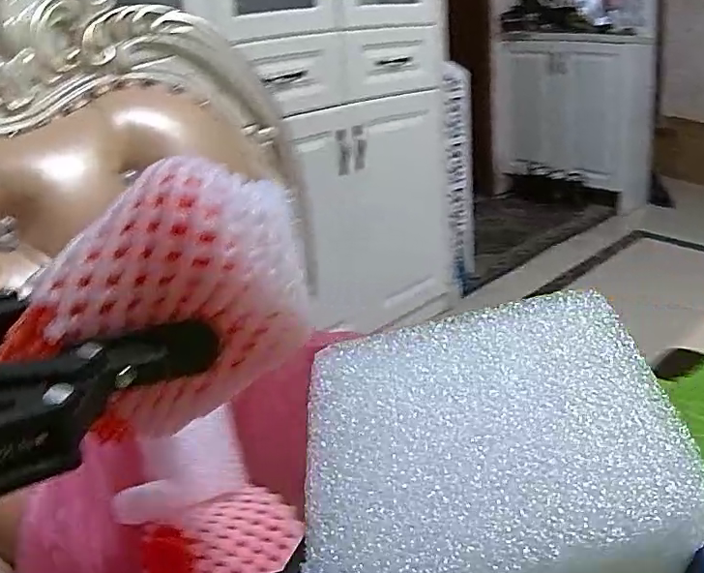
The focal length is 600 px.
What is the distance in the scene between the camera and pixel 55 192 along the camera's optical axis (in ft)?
1.311

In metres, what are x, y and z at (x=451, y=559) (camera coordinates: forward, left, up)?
(0.084, -0.014, -0.042)

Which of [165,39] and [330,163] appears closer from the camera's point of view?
[165,39]

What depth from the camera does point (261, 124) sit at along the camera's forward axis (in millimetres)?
608

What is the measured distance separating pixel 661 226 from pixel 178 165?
304.5 centimetres

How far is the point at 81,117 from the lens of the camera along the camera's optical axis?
44.8 cm

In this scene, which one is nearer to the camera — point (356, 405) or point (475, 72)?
point (356, 405)

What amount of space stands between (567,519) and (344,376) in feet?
0.181

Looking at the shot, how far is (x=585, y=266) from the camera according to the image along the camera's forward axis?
94.50 inches

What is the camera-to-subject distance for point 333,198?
1667 millimetres

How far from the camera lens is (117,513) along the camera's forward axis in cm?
28.5

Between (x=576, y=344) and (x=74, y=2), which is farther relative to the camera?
(x=74, y=2)

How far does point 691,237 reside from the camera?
8.492 feet

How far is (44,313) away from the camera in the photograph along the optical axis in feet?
0.558

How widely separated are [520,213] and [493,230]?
0.989ft

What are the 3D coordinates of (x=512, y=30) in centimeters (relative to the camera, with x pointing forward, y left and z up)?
(309.5, -81.6, 147.9)

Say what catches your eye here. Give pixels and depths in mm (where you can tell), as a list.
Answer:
- net (179,290)
- bin (73,532): 257 mm
- white foam block (498,484): 90 mm

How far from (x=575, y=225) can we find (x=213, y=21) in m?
2.133
